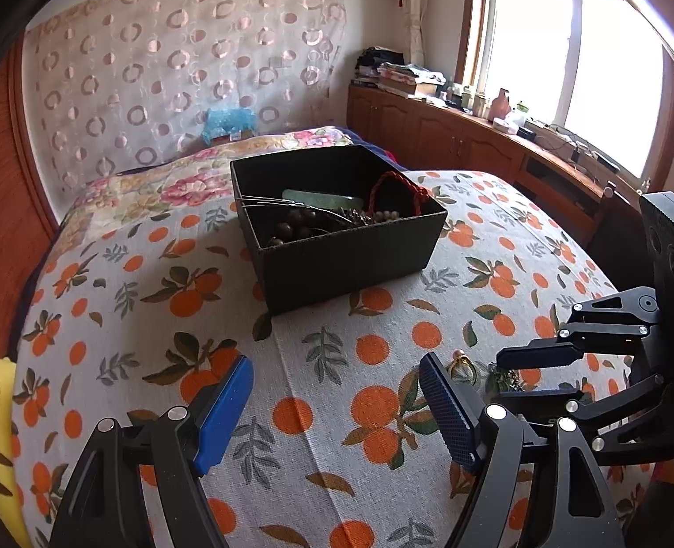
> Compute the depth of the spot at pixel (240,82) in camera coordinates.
About 148.8 centimetres.
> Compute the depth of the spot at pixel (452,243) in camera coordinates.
About 24.2 centimetres.
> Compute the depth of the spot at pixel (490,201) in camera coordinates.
About 32.3 centimetres.
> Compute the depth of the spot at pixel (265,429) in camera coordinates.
About 12.1 centimetres.
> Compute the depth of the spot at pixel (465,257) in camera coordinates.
About 23.1 centimetres.
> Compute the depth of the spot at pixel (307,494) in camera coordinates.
About 9.9 centimetres.
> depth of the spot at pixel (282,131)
About 185.9 centimetres.
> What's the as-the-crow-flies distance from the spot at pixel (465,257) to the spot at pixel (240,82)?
About 201.0 centimetres.
